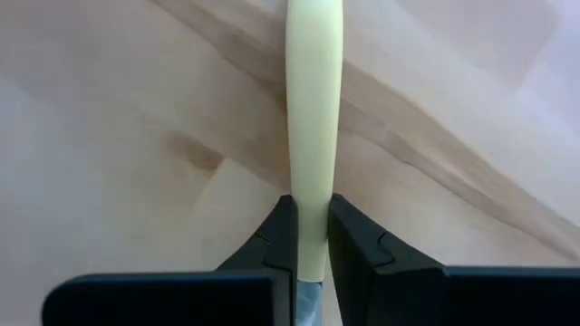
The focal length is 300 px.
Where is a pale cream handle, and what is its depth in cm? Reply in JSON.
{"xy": [314, 14], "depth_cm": 9.5}
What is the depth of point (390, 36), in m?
0.121
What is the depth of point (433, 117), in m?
0.127
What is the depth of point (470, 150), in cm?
13.1
